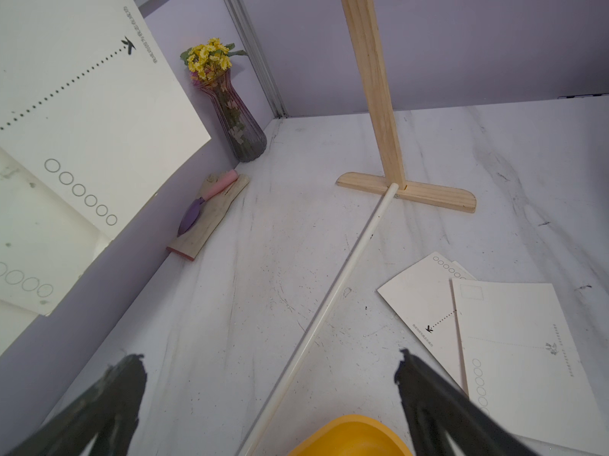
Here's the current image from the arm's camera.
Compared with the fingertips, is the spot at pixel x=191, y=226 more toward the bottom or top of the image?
top
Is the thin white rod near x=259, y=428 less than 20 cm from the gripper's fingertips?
no
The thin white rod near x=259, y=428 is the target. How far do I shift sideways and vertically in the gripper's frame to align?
left: 1.9 cm and down: 25.3 cm
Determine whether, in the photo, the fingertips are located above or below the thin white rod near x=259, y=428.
above
